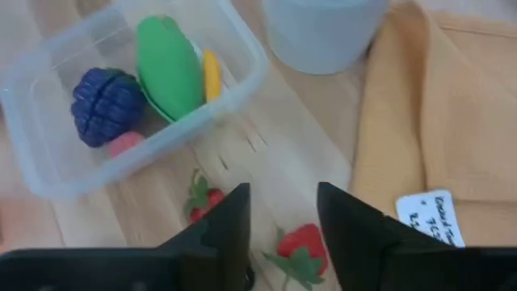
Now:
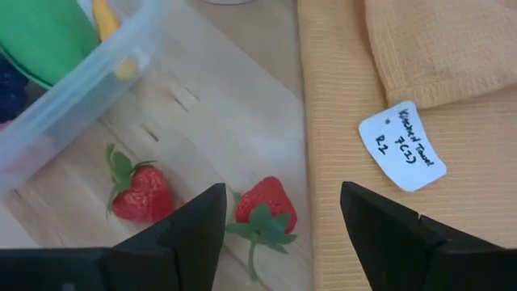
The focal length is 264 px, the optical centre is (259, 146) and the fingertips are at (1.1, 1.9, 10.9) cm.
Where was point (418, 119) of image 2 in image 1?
[451, 207]
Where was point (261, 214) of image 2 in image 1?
[300, 254]
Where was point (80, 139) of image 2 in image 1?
[170, 155]
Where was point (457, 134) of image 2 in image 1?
[487, 229]
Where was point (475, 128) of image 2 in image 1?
[506, 229]
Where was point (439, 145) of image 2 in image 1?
[469, 234]
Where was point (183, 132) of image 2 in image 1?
[248, 168]
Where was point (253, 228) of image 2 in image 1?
[290, 264]
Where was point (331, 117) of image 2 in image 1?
[374, 187]
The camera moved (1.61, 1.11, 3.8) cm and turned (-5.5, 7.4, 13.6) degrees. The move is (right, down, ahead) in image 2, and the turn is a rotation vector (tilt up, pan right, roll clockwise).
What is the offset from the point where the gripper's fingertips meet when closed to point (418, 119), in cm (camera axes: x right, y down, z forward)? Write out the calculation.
Match in image 1: (451, 207)
Lens distortion: small
With the camera's turn undone = (451, 207) rotated by (5.5, -7.4, -13.6) degrees = (407, 139)
Parallax in y = 139 − 119 = 20 px
Pixels from centre = 139 − 146 = -7 px
Depth = (focal length × move down − pixels from centre × move ahead) / parallax = (264 × 1.11 − (-7) × 3.8) / 20 = (293.04 − (-26.6)) / 20 = 319.64 / 20 = 16.0 cm
Right of the camera = (x − centre x) × depth / focal length = (418 − 259) × 16.0 / 264 = 9.6 cm
Down from the camera = (y − centre y) × depth / focal length = (119 − 146) × 16.0 / 264 = -1.6 cm
From the fingertips = (right, down, depth) − fingertips = (9.6, -1.6, 16.0) − (1.1, 1.9, 10.9) = (8.5, -3.5, 5.1) cm
Would the fingertips close on that exact spot? no
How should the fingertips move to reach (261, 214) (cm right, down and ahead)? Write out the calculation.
Match in image 1: (300, 254)
Lens distortion: small
With the camera's turn undone = (300, 254) rotated by (5.5, -7.4, -13.6) degrees = (285, 216)
Parallax in x = 285 − 261 = 24 px
Pixels from centre = 285 − 259 = 26 px
Depth = (focal length × move right − pixels from centre × move ahead) / parallax = (264 × 1.61 − 26 × 3.8) / 24 = (425.04 − 98.8) / 24 = 326.24 / 24 = 13.6 cm
Right of the camera = (x − centre x) × depth / focal length = (261 − 259) × 13.6 / 264 = 0.1 cm
Down from the camera = (y − centre y) × depth / focal length = (214 − 146) × 13.6 / 264 = 3.5 cm
From the fingertips = (right, down, depth) − fingertips = (0.1, 3.5, 13.6) − (1.1, 1.9, 10.9) = (-1.0, 1.6, 2.7) cm
Would the fingertips close on that exact spot? no
